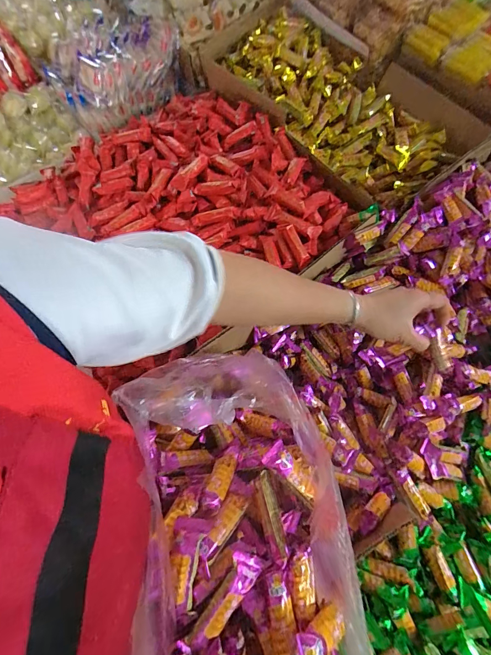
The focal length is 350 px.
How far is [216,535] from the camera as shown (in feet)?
1.106

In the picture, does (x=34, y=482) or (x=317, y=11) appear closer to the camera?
(x=34, y=482)

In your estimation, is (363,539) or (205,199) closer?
(363,539)

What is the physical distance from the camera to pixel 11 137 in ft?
2.782

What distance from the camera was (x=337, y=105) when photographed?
72.0cm

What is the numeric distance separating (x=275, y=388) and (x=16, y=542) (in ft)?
0.782

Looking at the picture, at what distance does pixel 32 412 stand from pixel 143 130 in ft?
2.093

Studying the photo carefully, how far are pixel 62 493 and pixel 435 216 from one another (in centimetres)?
62.1

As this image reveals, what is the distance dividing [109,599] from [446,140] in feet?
2.927

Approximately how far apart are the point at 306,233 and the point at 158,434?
383 millimetres

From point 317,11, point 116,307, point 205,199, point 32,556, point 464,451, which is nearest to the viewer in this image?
point 32,556

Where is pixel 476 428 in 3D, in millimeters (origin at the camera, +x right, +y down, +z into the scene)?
(352, 151, 549)

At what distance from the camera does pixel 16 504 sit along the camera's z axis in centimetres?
19.7

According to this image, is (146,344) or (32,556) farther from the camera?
(146,344)

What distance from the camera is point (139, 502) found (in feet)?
0.957

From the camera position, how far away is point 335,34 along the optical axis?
71.0 centimetres

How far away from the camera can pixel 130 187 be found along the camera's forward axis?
0.635 meters

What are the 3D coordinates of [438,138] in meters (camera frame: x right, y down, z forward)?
(0.388, -0.381, 0.686)

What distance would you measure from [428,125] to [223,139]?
0.417 meters

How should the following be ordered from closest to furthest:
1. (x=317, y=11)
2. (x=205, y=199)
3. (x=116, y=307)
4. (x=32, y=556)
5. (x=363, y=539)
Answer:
(x=32, y=556) < (x=116, y=307) < (x=363, y=539) < (x=205, y=199) < (x=317, y=11)

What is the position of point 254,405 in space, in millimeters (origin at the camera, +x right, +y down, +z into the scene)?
(9, 79, 364)

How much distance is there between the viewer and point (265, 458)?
1.178ft

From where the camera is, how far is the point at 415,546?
18.49 inches
